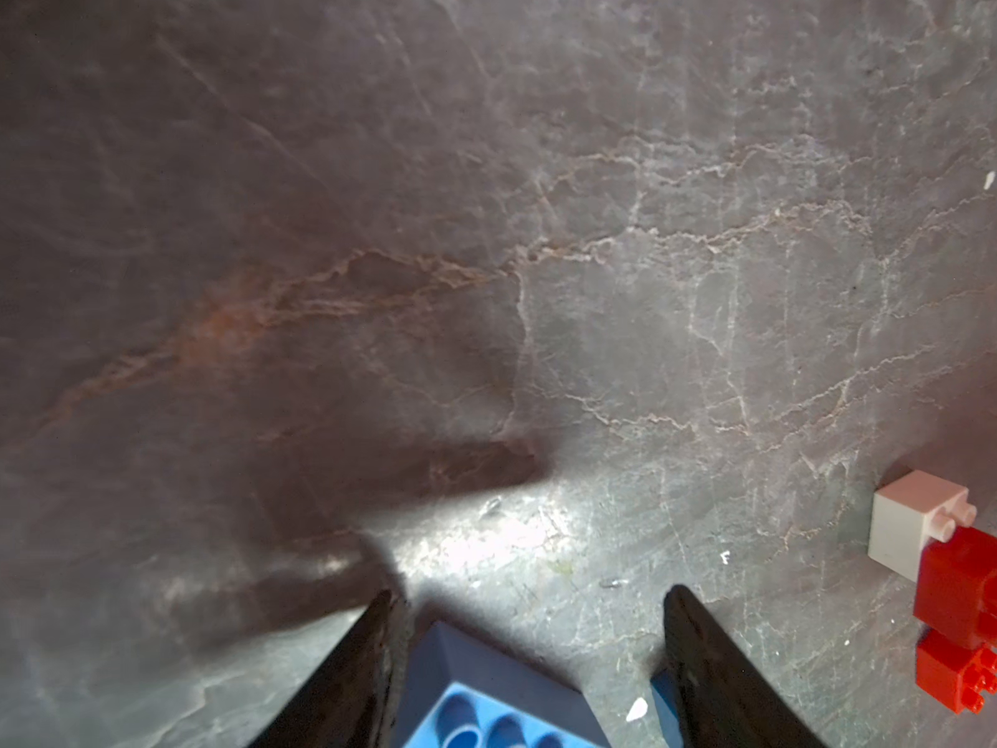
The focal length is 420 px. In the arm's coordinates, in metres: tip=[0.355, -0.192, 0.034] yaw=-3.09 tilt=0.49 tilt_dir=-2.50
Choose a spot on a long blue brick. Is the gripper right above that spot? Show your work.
Long blue brick: pixel (491, 699)
Spot straight below the gripper: (502, 555)
Offset right in the picture ≈ -0.009 m
Offset up in the picture ≈ -0.023 m
Picture right, in the arm's axes = (cos(yaw), sin(yaw)) = (cos(-3.09), sin(-3.09)) = (-0.999, -0.052)
Picture up, in the arm's axes = (-sin(yaw), cos(yaw)) = (0.052, -0.999)
Move = offset right × picture right + offset up × picture up = -0.009 × (-0.999, -0.052) + (-0.023) × (0.052, -0.999) = (0.008, 0.023) m
New position = tip + move = (0.355, -0.192) + (0.008, 0.023) = (0.363, -0.169) m
Length of the move = √(0.008² + 0.023²) = 0.024 m
Lined up (within 0.02 m)? 0.024 ≥ 0.02, so no
